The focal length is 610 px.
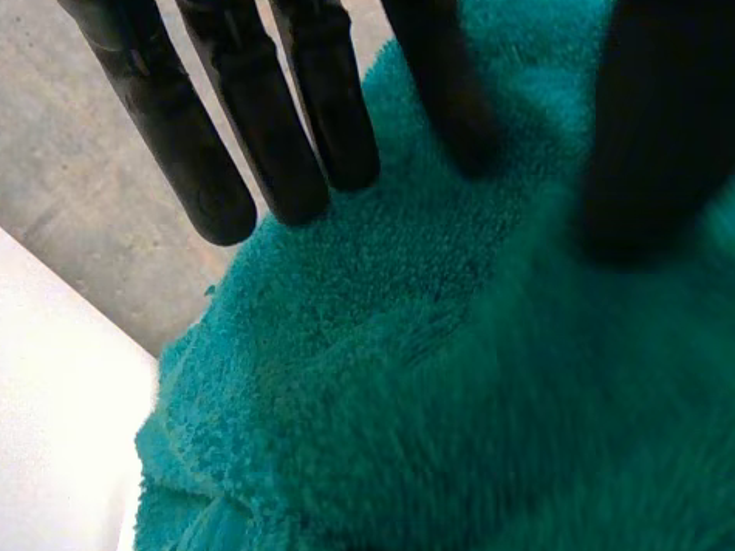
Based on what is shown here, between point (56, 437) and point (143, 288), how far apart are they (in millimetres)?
217

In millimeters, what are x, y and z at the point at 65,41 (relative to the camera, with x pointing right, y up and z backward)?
(-220, 172, -446)

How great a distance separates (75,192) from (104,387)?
0.567ft

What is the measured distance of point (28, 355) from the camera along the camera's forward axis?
341 millimetres

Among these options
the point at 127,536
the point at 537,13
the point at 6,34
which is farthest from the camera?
the point at 6,34

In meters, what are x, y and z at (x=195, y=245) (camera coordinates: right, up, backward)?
(-0.140, 0.025, -0.505)

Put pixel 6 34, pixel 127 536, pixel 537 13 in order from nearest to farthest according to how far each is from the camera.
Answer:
pixel 537 13 < pixel 127 536 < pixel 6 34

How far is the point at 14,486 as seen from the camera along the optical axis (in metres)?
0.250

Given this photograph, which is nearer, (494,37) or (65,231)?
(494,37)

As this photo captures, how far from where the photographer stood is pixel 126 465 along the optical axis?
0.328m

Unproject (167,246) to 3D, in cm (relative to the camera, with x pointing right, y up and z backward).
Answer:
(-16.1, 2.4, -49.9)

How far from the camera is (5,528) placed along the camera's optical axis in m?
0.231

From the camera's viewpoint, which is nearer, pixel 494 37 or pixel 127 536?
pixel 494 37

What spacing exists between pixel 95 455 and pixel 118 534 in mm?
51

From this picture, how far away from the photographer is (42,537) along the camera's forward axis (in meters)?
0.240

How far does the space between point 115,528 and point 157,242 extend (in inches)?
10.46

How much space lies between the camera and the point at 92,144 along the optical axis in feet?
1.535

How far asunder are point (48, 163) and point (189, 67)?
12.8cm

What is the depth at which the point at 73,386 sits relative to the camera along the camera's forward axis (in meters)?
0.352

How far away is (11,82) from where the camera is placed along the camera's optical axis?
44.5 cm

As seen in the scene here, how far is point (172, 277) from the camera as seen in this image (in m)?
0.506

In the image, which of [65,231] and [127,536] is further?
[65,231]

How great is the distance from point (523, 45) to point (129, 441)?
30.8 cm
